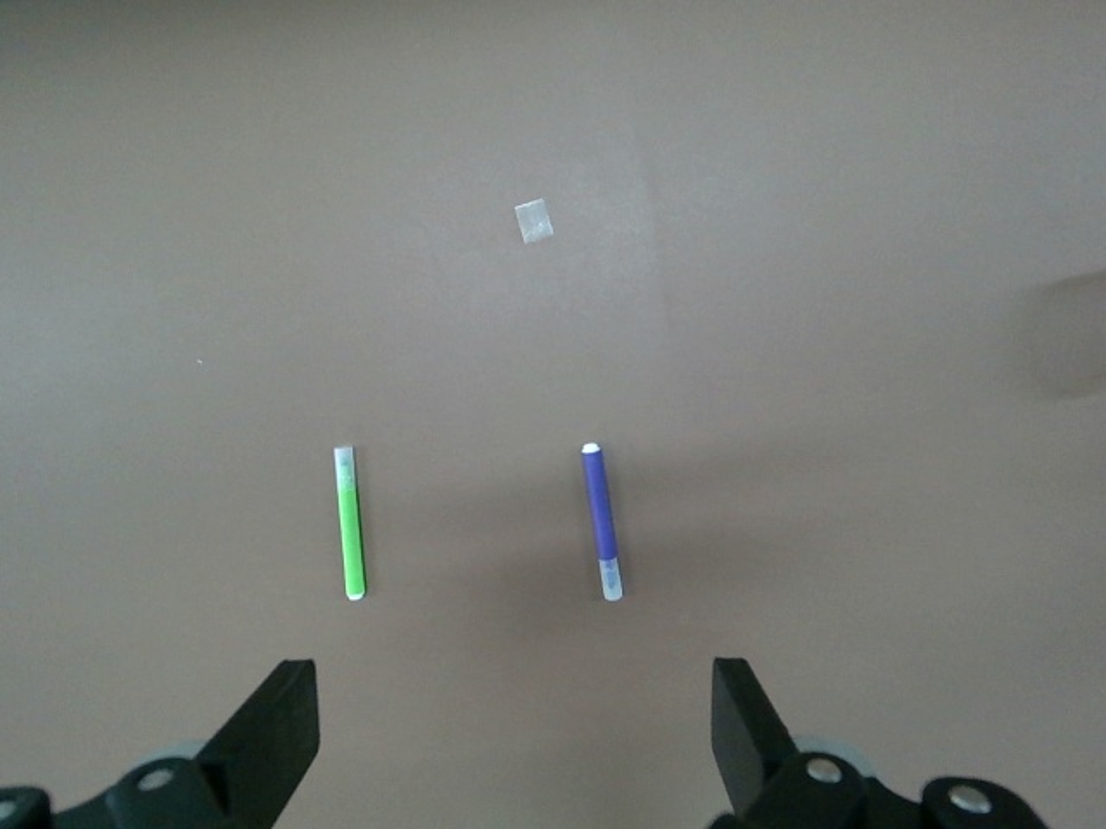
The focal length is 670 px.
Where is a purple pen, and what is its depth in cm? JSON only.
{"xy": [593, 456], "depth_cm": 54.4}
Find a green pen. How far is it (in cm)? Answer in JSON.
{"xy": [343, 453], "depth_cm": 55.8}
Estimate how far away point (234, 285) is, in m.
0.546
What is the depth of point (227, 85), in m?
0.522
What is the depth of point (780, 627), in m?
0.560
